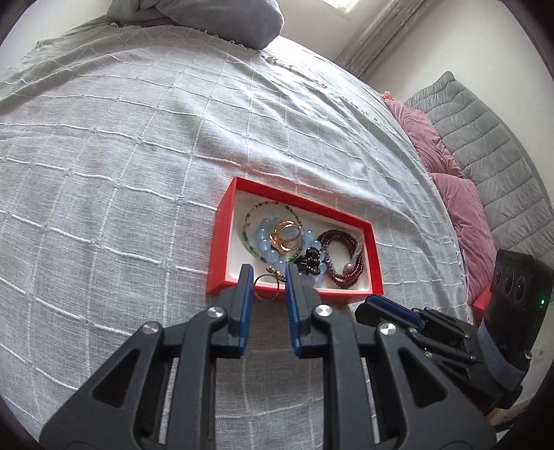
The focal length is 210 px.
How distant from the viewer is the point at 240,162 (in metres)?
0.26

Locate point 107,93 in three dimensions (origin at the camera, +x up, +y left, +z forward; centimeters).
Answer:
(19.1, 24.7, 21.4)

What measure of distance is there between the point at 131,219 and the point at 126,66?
0.33 metres

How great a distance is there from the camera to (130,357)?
49mm

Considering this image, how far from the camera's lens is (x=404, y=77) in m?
1.47

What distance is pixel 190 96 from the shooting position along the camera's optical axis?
0.942 feet

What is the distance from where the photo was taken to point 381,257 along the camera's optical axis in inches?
12.25

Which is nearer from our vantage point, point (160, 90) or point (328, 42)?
point (160, 90)

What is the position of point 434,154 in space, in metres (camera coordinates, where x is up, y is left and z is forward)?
(0.354, -0.923, 0.881)

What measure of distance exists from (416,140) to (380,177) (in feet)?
2.66

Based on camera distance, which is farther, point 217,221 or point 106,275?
point 217,221

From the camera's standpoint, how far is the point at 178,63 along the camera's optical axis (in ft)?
1.07

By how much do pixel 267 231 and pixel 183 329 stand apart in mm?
126

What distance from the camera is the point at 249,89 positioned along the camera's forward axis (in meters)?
0.38

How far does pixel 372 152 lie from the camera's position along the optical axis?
522 millimetres

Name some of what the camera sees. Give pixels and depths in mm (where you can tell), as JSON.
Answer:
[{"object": "green bead strand", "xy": [249, 222]}, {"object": "grey quilted headboard", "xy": [499, 145]}, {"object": "gold ring", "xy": [265, 287]}, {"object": "red box", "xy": [222, 249], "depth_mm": 155}, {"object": "grey checked cover", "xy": [121, 173], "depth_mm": 185}]

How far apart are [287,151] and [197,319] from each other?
0.976 ft

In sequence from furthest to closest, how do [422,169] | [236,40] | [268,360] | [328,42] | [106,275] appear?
[328,42], [422,169], [236,40], [268,360], [106,275]
